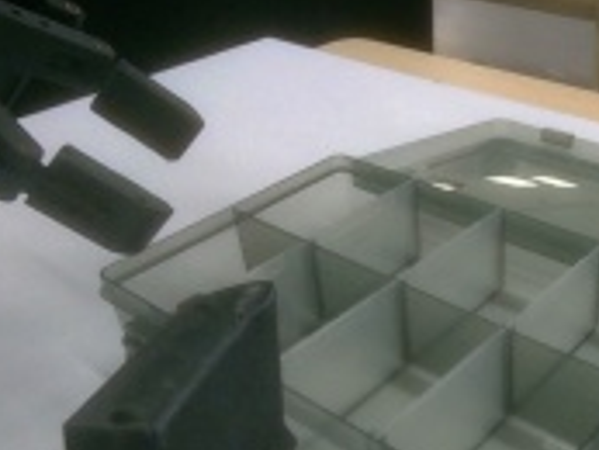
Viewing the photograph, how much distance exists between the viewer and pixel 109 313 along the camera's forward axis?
356 mm

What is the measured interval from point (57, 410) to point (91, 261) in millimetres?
106

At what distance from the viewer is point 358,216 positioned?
31.9 cm

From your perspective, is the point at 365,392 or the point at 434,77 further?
the point at 434,77

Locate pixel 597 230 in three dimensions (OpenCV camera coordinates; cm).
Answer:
(14.5, 0.2, 35.0)

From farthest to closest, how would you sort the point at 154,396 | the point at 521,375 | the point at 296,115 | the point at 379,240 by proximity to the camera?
1. the point at 296,115
2. the point at 379,240
3. the point at 521,375
4. the point at 154,396

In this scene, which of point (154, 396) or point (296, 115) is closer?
point (154, 396)

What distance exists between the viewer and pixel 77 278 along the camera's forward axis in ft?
1.259

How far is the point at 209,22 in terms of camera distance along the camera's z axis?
114.8 cm

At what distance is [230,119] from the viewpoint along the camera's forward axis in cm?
53.6

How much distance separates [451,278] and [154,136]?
13.8 centimetres

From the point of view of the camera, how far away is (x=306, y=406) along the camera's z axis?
22.3 centimetres

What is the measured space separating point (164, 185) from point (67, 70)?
0.158 m

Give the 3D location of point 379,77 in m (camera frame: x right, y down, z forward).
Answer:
(0.062, -0.112, 0.580)

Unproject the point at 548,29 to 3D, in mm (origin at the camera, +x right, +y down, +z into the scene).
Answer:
(839, -666, 2473)

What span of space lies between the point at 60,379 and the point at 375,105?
0.296m

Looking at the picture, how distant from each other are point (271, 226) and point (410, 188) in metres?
0.065

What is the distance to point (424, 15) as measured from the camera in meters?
1.496

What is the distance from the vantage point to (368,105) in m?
0.533

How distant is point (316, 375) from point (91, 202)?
0.091 m

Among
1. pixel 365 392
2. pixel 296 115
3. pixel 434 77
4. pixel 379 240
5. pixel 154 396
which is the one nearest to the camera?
pixel 154 396

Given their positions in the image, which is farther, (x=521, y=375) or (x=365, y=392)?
(x=365, y=392)

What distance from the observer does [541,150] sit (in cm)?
42.7
